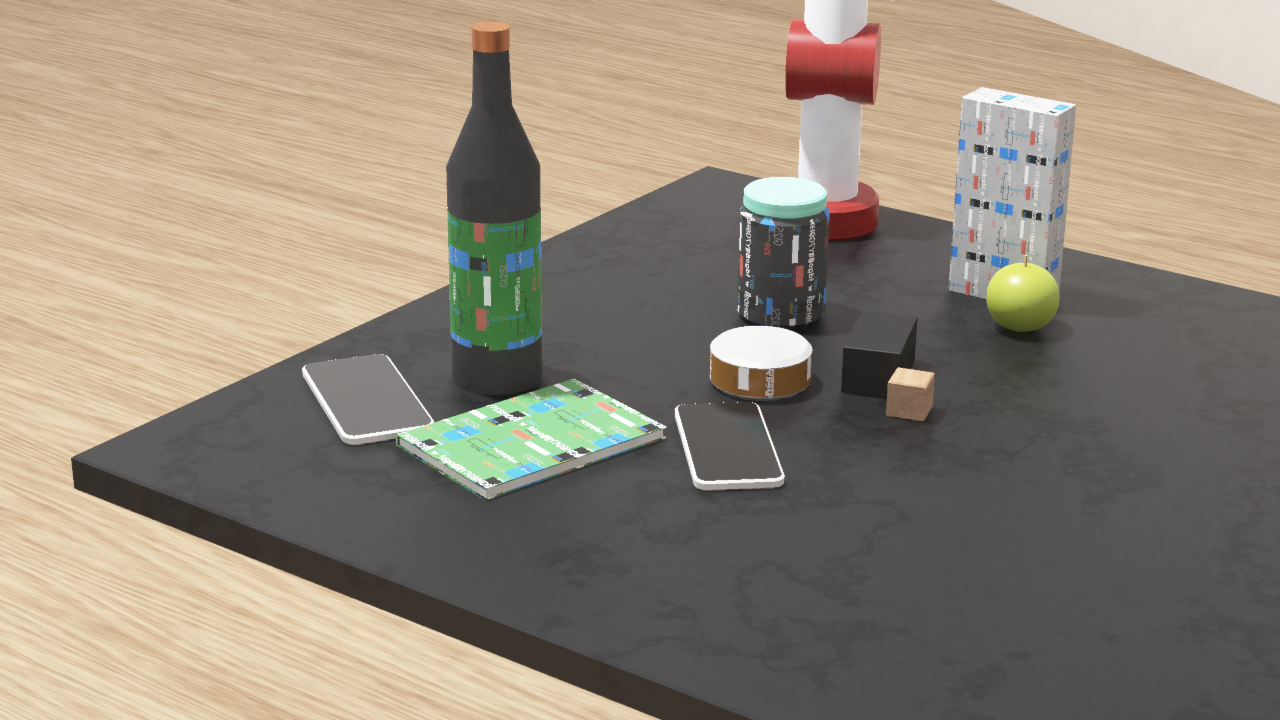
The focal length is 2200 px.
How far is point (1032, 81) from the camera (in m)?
4.996
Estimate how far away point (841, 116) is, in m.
2.122
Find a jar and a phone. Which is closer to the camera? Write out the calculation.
Jar: at (783, 252), depth ≈ 191.2 cm
Phone: at (728, 446), depth ≈ 170.8 cm
Compare the depths: 170.8 < 191.2
Answer: phone
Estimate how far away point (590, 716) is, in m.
2.560
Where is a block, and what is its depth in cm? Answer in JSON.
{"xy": [877, 352], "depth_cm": 180.0}
